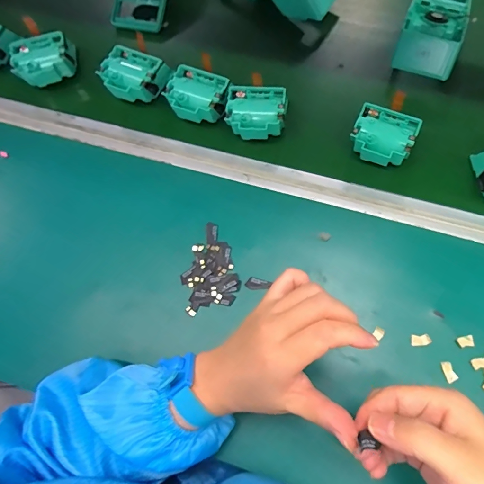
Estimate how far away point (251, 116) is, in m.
0.468
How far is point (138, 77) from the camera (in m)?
0.502
